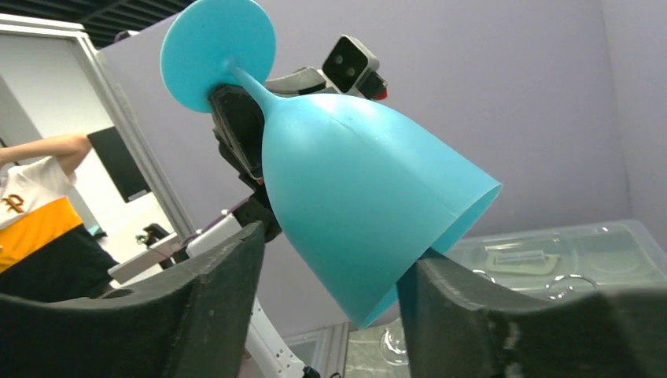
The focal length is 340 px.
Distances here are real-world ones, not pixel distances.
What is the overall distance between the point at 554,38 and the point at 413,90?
0.289 meters

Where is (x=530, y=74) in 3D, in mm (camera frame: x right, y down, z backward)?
(395, -233, -701)

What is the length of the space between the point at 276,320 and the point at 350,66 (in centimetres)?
86.1

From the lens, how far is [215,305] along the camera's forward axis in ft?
0.283

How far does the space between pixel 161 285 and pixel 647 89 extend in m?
0.814

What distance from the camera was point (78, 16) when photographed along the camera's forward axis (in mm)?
3591

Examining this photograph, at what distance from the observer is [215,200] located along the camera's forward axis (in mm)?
871

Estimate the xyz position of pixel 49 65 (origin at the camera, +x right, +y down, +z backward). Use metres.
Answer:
(-2.531, -1.058, -2.939)

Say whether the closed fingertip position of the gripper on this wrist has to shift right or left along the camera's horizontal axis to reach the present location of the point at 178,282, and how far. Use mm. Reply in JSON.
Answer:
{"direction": "left", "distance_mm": 33}

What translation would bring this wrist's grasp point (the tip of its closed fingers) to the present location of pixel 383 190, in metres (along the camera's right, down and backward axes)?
(0.021, -0.017, 0.033)

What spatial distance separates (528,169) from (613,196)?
19.8cm

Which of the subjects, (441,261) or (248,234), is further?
(248,234)

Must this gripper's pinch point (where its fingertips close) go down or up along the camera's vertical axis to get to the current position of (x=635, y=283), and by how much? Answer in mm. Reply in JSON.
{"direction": "down", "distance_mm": 122}

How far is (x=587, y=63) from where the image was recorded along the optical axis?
679mm

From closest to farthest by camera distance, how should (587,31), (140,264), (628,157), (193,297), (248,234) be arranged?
(193,297) → (248,234) → (587,31) → (628,157) → (140,264)

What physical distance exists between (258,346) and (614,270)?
0.586m

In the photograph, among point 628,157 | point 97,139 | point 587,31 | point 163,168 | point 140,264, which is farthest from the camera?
point 140,264

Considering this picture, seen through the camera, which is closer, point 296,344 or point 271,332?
point 271,332

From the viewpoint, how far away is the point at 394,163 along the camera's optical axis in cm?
11.9

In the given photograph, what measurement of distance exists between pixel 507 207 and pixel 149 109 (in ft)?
2.895

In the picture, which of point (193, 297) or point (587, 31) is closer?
point (193, 297)

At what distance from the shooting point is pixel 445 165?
4.75 inches

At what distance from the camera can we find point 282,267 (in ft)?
3.059

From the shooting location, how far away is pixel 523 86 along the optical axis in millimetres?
709

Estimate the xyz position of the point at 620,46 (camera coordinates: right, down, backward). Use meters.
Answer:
(0.527, -0.263, -0.633)

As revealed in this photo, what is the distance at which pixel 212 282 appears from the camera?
0.282 ft

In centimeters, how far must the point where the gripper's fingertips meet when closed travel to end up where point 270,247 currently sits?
80.2
